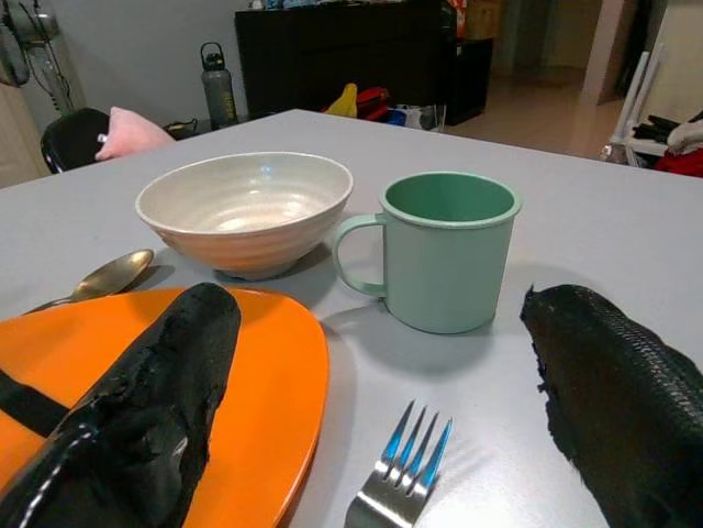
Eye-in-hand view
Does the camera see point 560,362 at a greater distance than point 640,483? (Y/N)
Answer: Y.
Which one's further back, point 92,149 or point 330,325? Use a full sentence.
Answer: Looking at point 92,149 and point 330,325, the one further back is point 92,149.
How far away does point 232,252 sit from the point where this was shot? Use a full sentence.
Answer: Measured from the camera, point 232,252 is 28.7 centimetres away.
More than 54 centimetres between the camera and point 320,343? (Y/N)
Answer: N.
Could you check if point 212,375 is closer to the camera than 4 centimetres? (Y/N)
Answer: N.
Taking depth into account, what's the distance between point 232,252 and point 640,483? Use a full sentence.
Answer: The actual distance between point 232,252 and point 640,483 is close to 25.5 centimetres.
